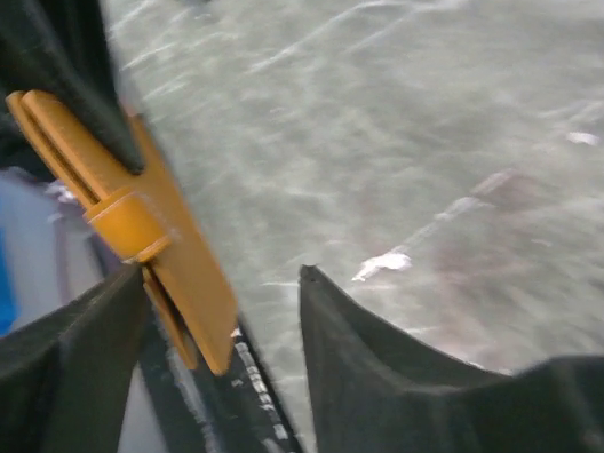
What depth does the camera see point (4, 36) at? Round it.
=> By my estimate, point (4, 36) is 0.14 m from the camera.
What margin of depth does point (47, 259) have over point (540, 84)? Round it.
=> With point (540, 84) set to zero depth, point (47, 259) sits at 0.24 m.
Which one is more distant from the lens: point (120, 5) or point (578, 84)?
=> Of point (120, 5) and point (578, 84), the more distant from the viewpoint is point (120, 5).
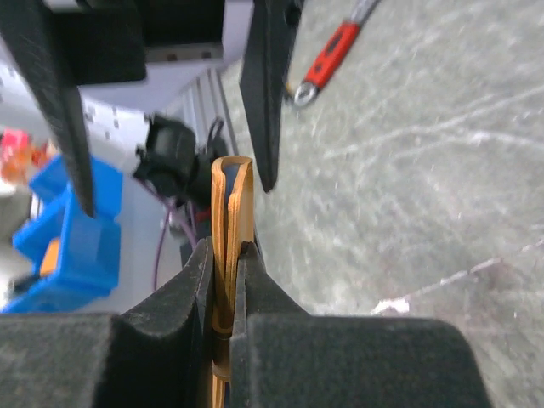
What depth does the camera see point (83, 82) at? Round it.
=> By my estimate, point (83, 82) is 0.19 m from the camera.
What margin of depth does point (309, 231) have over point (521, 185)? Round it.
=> With point (521, 185) set to zero depth, point (309, 231) sits at 0.11 m.
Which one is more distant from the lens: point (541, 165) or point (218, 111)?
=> Of point (541, 165) and point (218, 111), the more distant from the viewpoint is point (218, 111).
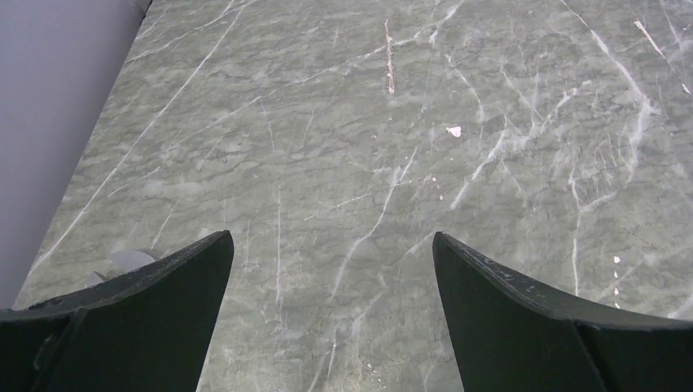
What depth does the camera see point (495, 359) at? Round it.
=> By my estimate, point (495, 359) is 0.09 m from the camera.
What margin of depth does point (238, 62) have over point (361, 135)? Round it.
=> With point (361, 135) set to zero depth, point (238, 62) sits at 0.06 m.
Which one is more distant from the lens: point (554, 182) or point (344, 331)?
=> Of point (554, 182) and point (344, 331), the more distant from the viewpoint is point (554, 182).
